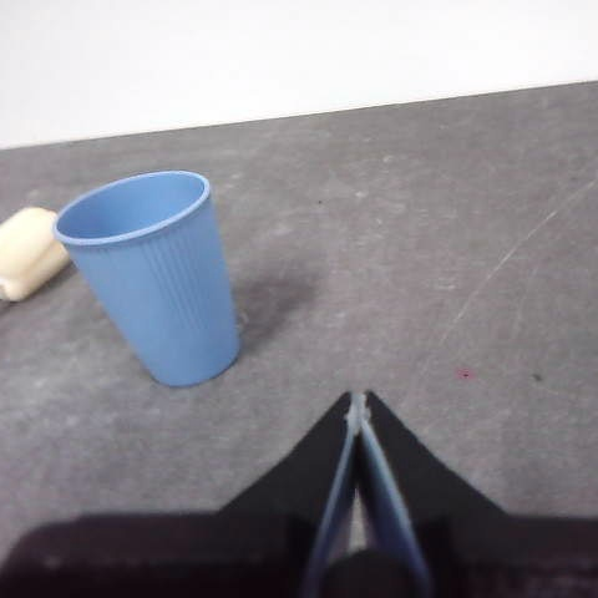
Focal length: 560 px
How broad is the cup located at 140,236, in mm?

~67 mm

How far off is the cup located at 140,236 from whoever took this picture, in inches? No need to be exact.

~10 in

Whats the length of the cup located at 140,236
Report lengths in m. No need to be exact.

~0.12 m

